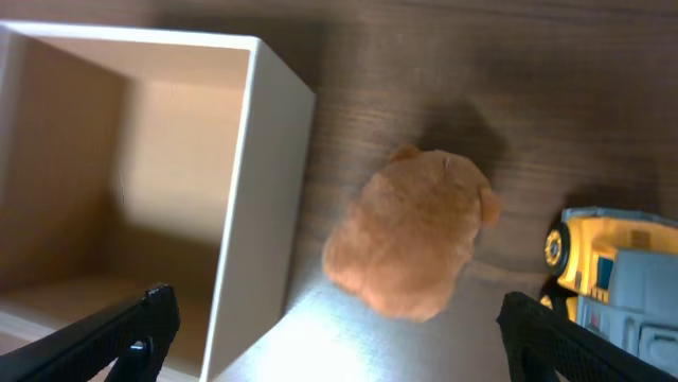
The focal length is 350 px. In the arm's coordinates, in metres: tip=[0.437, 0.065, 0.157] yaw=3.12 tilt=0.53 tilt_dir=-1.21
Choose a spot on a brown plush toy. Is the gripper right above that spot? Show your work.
Brown plush toy: at (408, 244)
Where the gripper would land: (371, 265)
Error right in the image ≈ 0.019 m
Error up in the image ≈ 0.012 m
Image right, in the arm's axes = (cos(yaw), sin(yaw)) = (cos(3.12), sin(3.12)) = (-1.000, 0.022)
Image up, in the arm's axes = (-sin(yaw), cos(yaw)) = (-0.022, -1.000)
Move = error right × image right + error up × image up = 0.019 × (-1.000, 0.022) + 0.012 × (-0.022, -1.000) = (-0.019, -0.012) m
New position = tip + move = (0.437, 0.065) + (-0.019, -0.012) = (0.418, 0.053) m
Distance to move = √((-0.019)² + (-0.012)²) = 0.022 m
Lined up (within 0.02 m)? 0.022 ≥ 0.02, so no
